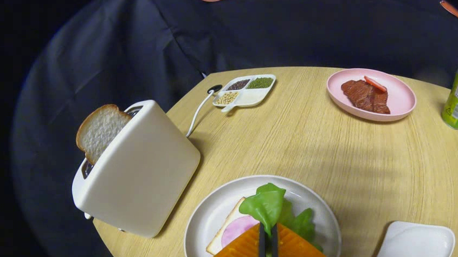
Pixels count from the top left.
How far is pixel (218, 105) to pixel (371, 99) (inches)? 13.9 in
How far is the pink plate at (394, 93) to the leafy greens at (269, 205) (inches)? 15.6 in
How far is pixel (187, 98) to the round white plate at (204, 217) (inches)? 20.3 in
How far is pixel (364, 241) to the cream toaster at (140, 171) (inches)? 12.4 in
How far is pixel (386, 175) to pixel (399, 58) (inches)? 19.0 in
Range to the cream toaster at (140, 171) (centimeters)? 22.6 cm
